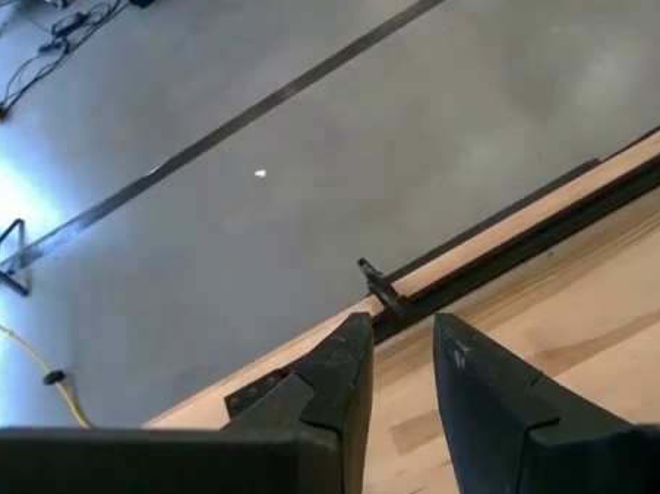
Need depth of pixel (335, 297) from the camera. The camera is separated from pixel (335, 297) by 145.5 cm.
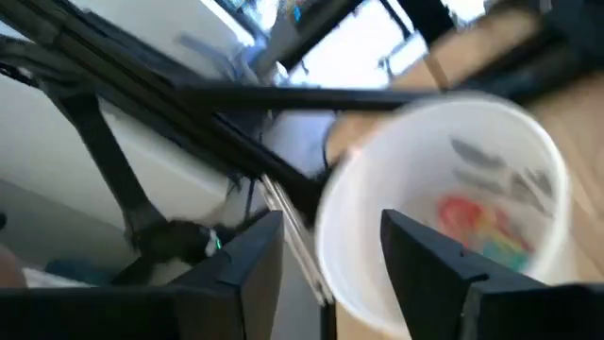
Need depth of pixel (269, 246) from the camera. The camera is separated from pixel (269, 246) by 7.9 cm.
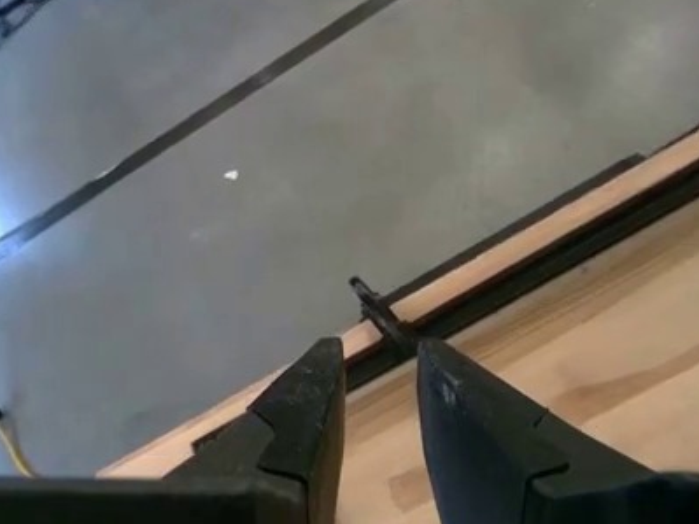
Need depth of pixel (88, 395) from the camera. The camera is separated from pixel (88, 395) by 160.9 cm.
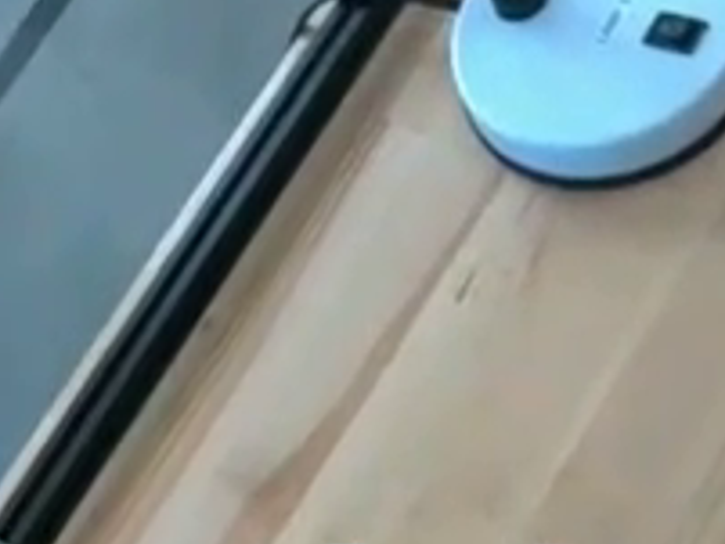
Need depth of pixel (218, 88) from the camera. The camera is separated from pixel (218, 88) by 184.8 cm.
